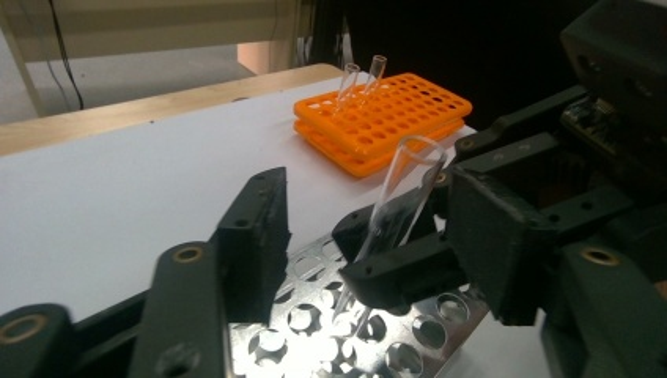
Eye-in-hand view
<question>Seen from the camera, which is farther off, the spot at pixel (51, 259) or the spot at pixel (249, 226)?</question>
<answer>The spot at pixel (51, 259).</answer>
<question>Seen from the camera, which is farther off, the spot at pixel (232, 281) or the perforated metal rack seen at (378, 337)?</question>
<answer>The perforated metal rack seen at (378, 337).</answer>
<question>Seen from the camera, which is farther off, the spot at pixel (60, 30) or the spot at pixel (110, 229)?</question>
<answer>The spot at pixel (60, 30).</answer>
<question>Seen from the camera, which is farther off, the spot at pixel (88, 237) or the spot at pixel (316, 100)?</question>
<answer>The spot at pixel (316, 100).</answer>
<question>Calculate the distance from the spot at pixel (232, 281) to the perforated metal rack seen at (378, 337). Roughly is fine.</question>
<answer>Estimated: 5in.</answer>
